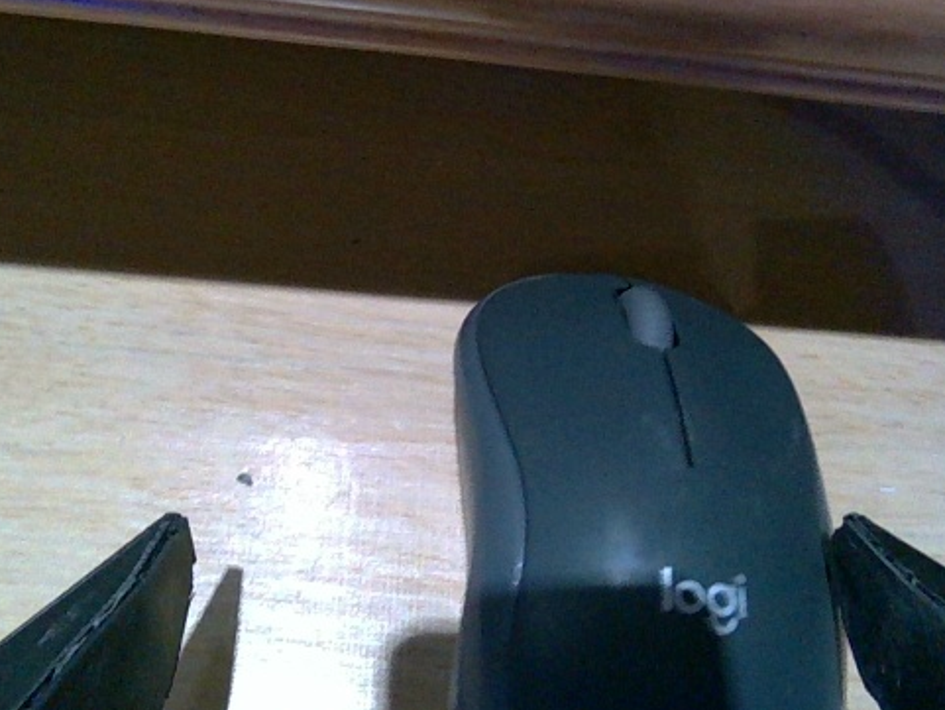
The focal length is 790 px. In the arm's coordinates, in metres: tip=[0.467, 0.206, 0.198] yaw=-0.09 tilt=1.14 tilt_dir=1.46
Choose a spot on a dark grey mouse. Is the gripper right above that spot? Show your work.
Dark grey mouse: at (645, 539)
Spot straight below the gripper: (499, 555)
Gap right in the picture: about 0.018 m
Gap up in the picture: about 0.002 m
Picture right, in the arm's axes = (cos(yaw), sin(yaw)) = (cos(-0.09), sin(-0.09)) = (0.996, -0.090)
Picture up, in the arm's axes = (-sin(yaw), cos(yaw)) = (0.090, 0.996)
Move = gap right * picture right + gap up * picture up = 0.018 * (0.996, -0.090) + 0.002 * (0.090, 0.996) = (0.018, 0.000) m
Goal = tip + move = (0.467, 0.206) + (0.018, 0.000) = (0.485, 0.206) m
Distance to move = sqrt(0.018^2 + 0.000^2) = 0.018 m
Lined up (within 0.02 m)? 0.018 < 0.02, so yes
